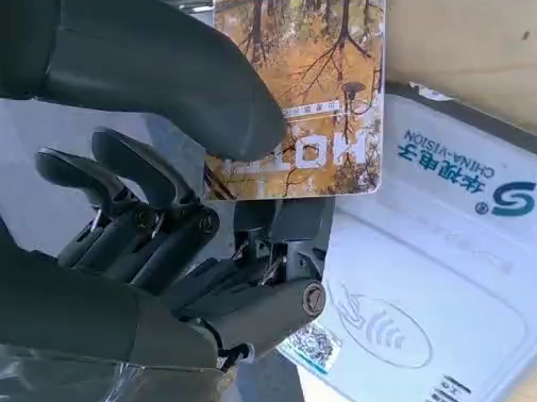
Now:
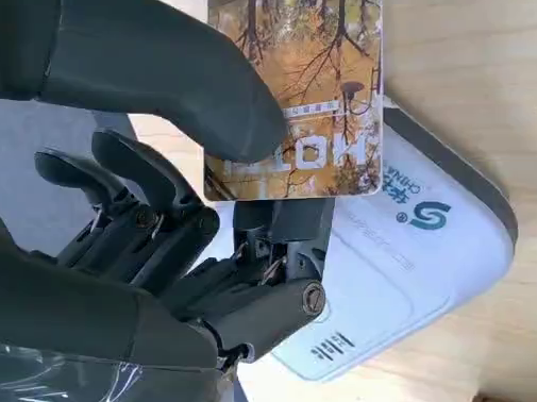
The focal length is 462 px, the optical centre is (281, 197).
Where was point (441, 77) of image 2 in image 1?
out of view
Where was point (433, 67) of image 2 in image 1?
out of view
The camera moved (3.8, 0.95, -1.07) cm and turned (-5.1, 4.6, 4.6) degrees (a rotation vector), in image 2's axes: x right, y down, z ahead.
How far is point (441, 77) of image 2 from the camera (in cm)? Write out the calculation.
Match in image 1: out of view, so can't triangulate
Depth by eye ≈ 13.8 cm
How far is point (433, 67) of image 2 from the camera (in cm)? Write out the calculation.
Match in image 1: out of view, so can't triangulate
Depth by eye ≈ 13.8 cm
